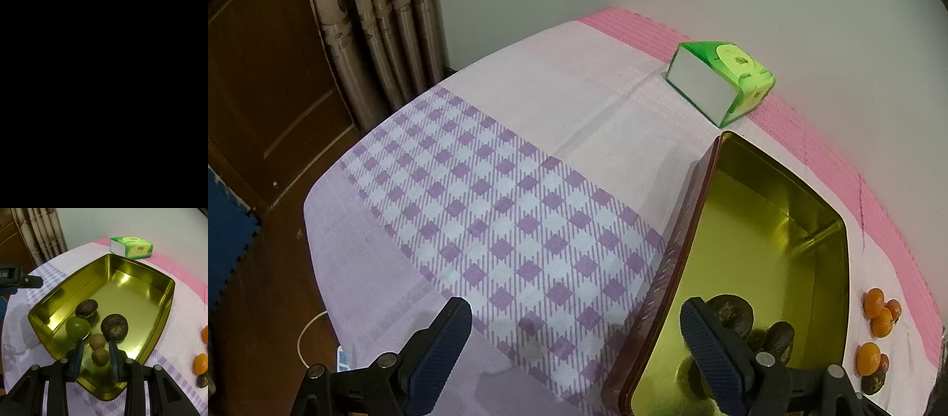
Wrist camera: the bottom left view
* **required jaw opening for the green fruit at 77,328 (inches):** 1.4
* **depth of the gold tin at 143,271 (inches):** 7.4
